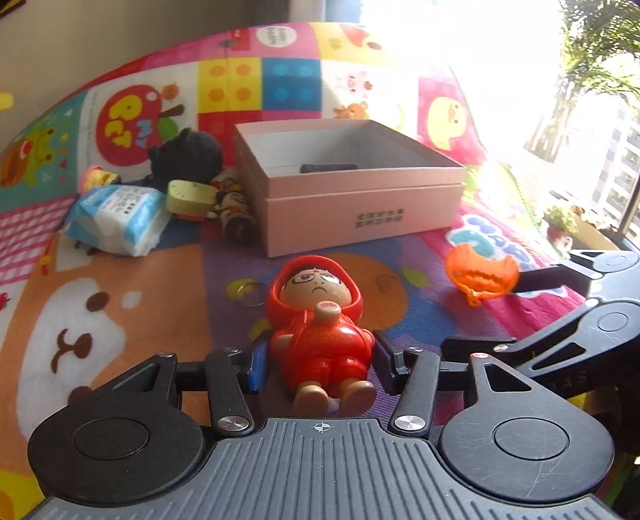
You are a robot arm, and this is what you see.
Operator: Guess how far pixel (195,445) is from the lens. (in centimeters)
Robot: roughly 5.1 cm
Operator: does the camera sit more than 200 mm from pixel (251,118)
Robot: yep
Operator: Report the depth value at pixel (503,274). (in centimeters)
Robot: roughly 19.9 cm
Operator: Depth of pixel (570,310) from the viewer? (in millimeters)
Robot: roughly 201 mm
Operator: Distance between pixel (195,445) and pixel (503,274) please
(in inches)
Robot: roughly 8.9 in
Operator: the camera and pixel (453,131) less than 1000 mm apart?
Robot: yep
